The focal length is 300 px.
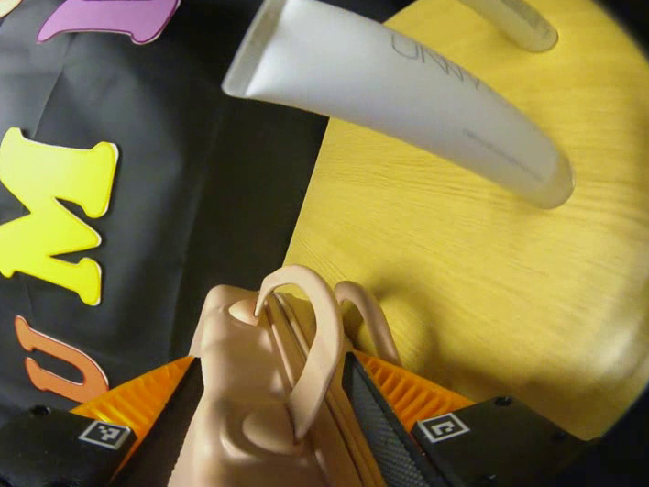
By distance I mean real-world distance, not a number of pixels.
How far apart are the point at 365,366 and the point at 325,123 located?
51.2cm

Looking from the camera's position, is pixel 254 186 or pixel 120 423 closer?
pixel 120 423

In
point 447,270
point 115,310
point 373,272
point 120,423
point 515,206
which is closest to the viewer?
point 120,423

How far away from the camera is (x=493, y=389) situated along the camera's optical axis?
0.14 meters

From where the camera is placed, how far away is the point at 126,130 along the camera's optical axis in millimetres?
394

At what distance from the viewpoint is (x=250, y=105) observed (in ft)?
1.51

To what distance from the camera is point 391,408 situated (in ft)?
0.30

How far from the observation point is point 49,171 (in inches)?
14.02

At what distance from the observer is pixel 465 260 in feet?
0.64

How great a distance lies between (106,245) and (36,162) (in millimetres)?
257

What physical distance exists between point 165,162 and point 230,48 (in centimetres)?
28.1

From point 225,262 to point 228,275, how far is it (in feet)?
0.10

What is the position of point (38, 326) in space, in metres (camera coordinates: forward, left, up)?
(0.423, 0.675, -0.243)

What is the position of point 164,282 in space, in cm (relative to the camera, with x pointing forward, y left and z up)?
(49.1, 29.9, -8.5)

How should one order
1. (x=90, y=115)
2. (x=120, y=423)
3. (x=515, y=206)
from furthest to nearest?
1. (x=90, y=115)
2. (x=515, y=206)
3. (x=120, y=423)

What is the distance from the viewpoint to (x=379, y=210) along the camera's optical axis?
0.31m

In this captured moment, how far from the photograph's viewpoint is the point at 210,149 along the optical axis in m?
0.46

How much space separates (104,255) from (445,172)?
0.57 meters

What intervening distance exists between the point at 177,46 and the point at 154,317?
613 millimetres

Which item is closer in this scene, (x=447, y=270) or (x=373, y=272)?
(x=447, y=270)

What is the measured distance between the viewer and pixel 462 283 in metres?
0.19

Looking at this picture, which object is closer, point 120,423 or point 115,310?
point 120,423

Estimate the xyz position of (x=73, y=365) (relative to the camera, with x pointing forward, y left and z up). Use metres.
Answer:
(0.472, 0.607, -0.363)
